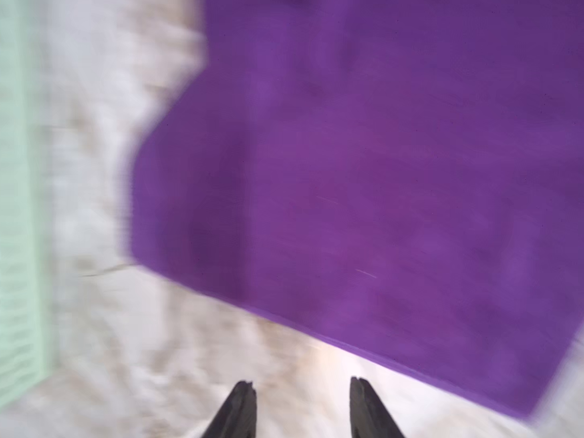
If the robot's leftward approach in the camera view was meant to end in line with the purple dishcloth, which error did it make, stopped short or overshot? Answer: overshot
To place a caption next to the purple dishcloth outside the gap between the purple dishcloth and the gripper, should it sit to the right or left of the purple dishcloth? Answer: right
